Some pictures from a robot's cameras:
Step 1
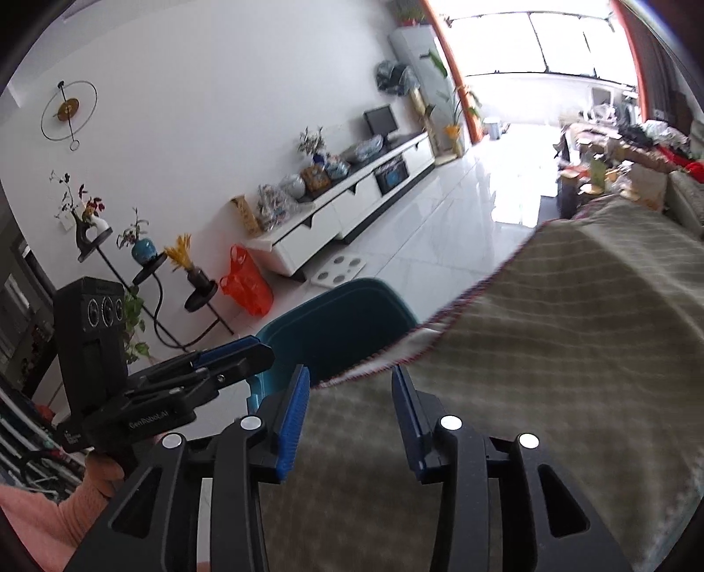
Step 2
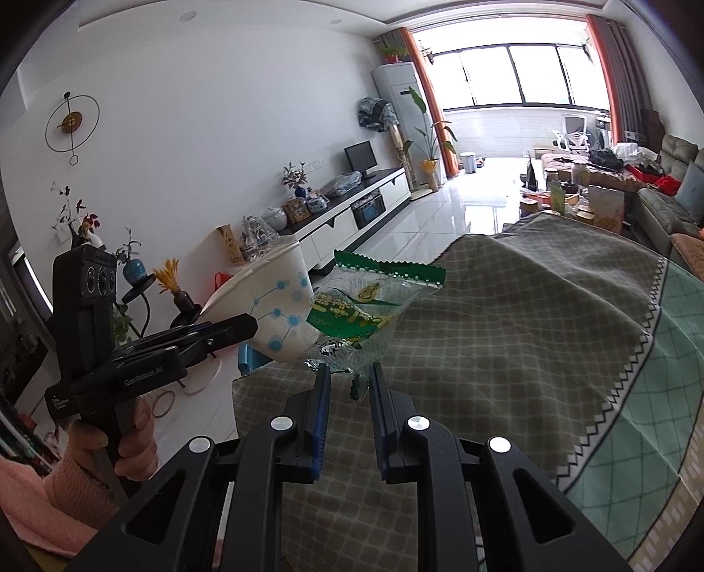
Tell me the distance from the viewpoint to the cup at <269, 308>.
About 19.5 centimetres

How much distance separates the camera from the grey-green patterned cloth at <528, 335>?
About 17.5 centimetres

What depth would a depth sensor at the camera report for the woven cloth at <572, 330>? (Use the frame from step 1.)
About 12.9 centimetres

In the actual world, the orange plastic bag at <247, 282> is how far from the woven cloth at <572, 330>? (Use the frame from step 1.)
About 157.8 centimetres

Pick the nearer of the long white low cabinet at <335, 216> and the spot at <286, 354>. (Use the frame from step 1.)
The spot at <286, 354>

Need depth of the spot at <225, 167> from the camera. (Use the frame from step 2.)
About 154.6 centimetres

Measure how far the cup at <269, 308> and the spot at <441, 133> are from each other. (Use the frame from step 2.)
About 358.5 centimetres

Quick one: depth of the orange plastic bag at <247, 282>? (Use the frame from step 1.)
About 151.6 centimetres

